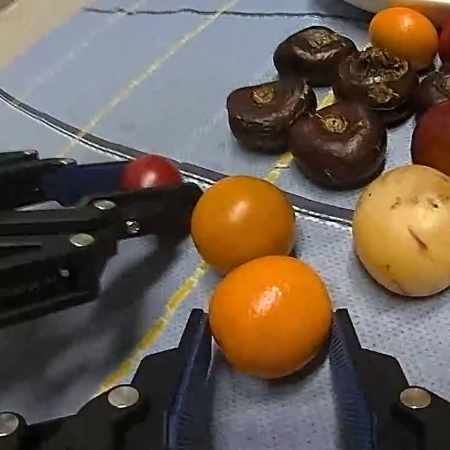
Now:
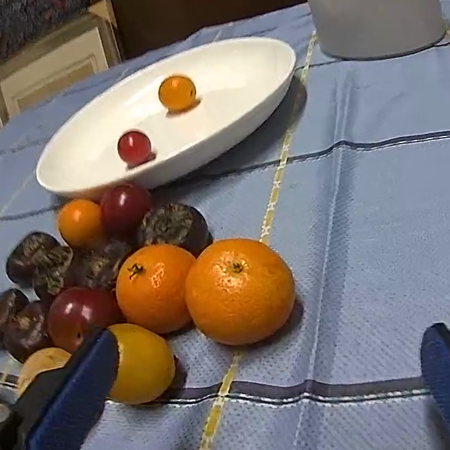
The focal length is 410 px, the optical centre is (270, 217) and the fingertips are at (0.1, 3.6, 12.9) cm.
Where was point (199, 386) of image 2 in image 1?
out of view
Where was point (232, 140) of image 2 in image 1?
out of view
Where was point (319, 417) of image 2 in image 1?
out of view
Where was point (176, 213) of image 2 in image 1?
out of view
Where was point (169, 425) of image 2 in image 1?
out of view
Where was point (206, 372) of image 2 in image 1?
out of view
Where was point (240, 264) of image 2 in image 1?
out of view
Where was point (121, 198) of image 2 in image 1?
out of view
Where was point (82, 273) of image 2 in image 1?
[431, 90]
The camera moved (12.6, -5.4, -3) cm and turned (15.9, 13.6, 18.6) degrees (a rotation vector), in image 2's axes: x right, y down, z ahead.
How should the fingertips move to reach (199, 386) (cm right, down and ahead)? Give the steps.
In image 1: out of view, so can't triangulate
Estimated depth ≈ 16.9 cm
Right of the camera ≈ -3.2 cm
Down from the camera ≈ 7.5 cm
Offset = (right, down, depth) - fingertips = (-3.2, 7.5, 16.9) - (0.1, 3.6, 12.9) = (-3.3, 3.9, 4.0) cm
If I closed now, would that point be between the fingertips? no
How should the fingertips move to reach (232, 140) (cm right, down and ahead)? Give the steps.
In image 1: out of view, so can't triangulate
Estimated depth ≈ 27.2 cm
Right of the camera = (x - centre x) * depth / focal length = (232 - 270) * 27.2 / 410 = -2.5 cm
Down from the camera = (y - centre y) * depth / focal length = (140 - 217) * 27.2 / 410 = -5.1 cm
Offset = (right, down, depth) - fingertips = (-2.5, -5.1, 27.2) - (0.1, 3.6, 12.9) = (-2.6, -8.7, 14.3) cm
If I closed now, would that point be between the fingertips? no
